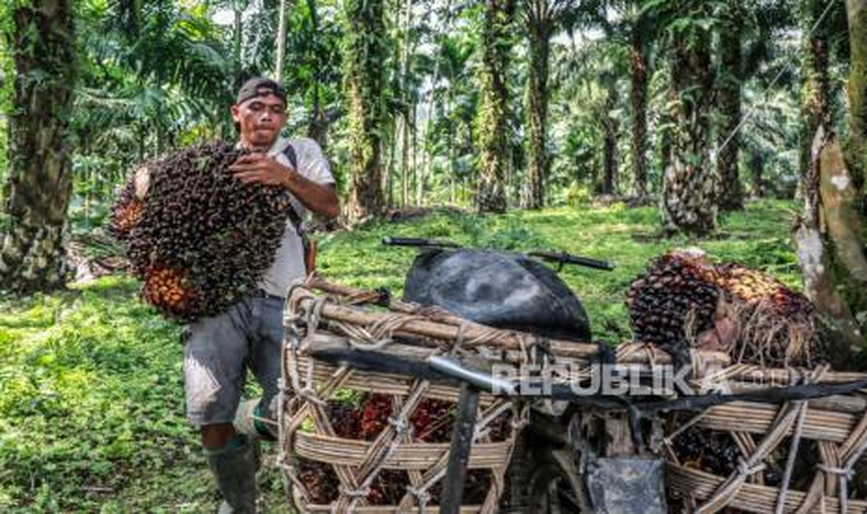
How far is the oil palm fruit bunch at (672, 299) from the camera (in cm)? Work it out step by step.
Edges: (672, 251), (671, 346)
Physical size ≈ 24.2 cm
Apparent size = sqrt((672 - 671)^2 + (346 - 251)^2) = 95 px
Focal length ≈ 780 px
Distance = focal length * physical size / apparent size = 780 * 24.2 / 95 = 198.7 cm
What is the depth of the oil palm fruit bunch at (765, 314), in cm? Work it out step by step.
Edges: (722, 314), (817, 314)
Physical size ≈ 22.7 cm
Apparent size = 817 - 722 = 95 px
Distance = focal length * physical size / apparent size = 780 * 22.7 / 95 = 186.4 cm
